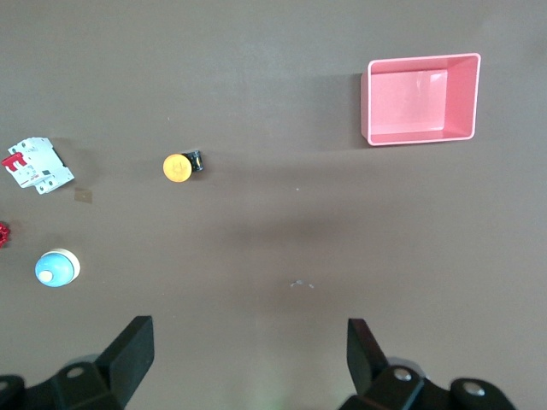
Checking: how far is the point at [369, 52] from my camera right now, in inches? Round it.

Looks like 19 inches.

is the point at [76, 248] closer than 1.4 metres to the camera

yes

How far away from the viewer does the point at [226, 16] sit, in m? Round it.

Looks like 0.47 metres.

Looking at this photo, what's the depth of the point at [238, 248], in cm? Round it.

Maybe 57 centimetres.

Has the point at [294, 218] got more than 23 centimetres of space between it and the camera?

yes

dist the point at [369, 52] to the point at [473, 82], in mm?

~148 millimetres

